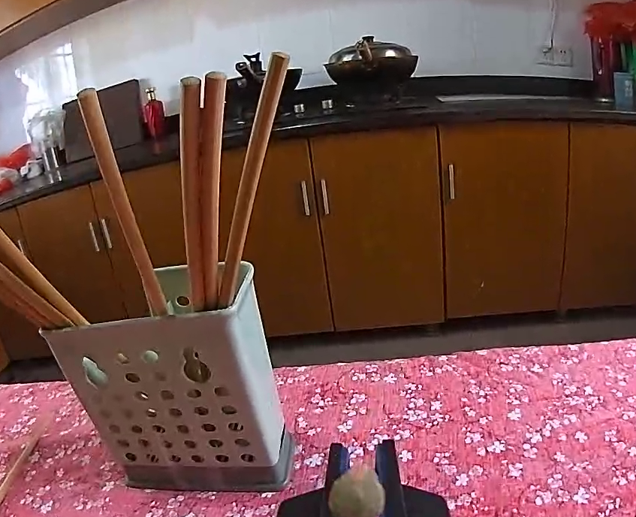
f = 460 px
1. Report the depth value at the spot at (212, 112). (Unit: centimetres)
15.7
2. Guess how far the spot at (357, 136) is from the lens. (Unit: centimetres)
133.3
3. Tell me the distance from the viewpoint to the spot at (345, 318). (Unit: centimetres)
156.3
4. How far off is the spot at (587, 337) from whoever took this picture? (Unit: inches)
54.6
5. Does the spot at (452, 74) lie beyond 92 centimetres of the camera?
Yes.
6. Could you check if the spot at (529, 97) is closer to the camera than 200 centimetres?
Yes.
